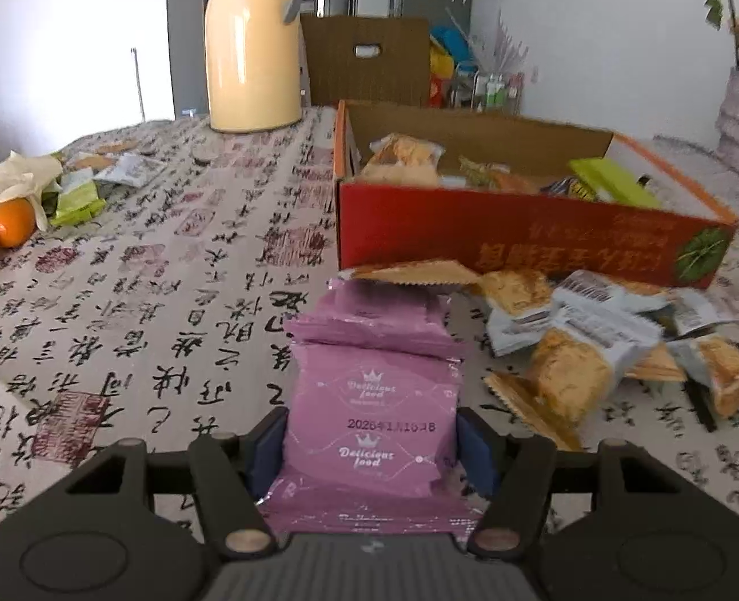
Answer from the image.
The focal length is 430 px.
Query: Give the 3D distance separating the surface at (689, 412) and the surface at (214, 346). Answer in mm.
Result: ~278 millimeters
Query: What distance is the surface at (209, 257) from the camera at, in mm?
Result: ~296 millimeters
Query: Give the depth of the surface at (689, 412) relative to the camera. Answer in mm.
Result: ~192 millimeters
Query: How far away does the surface at (494, 137) sit from the point where this was shot, in mm?
Result: ~434 millimeters
